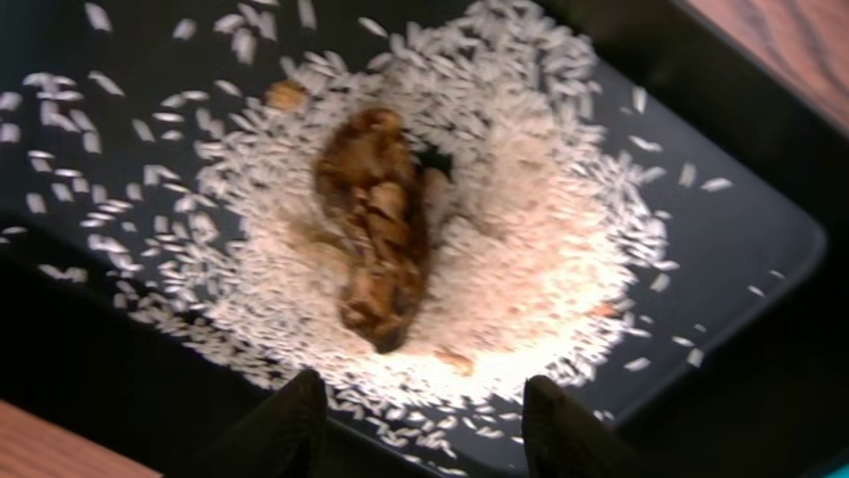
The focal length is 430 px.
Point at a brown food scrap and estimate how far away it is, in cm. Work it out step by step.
Pixel: (287, 93)
Edge pixels: (267, 94), (305, 94)
Apparent size = 305 - 267 = 38 px
Physical size: about 1.1 cm
Depth = focal length * physical size / apparent size = 430 * 1.1 / 38 = 12.4 cm
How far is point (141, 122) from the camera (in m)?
0.13
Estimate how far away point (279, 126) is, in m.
0.13
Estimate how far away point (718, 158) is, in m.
0.12
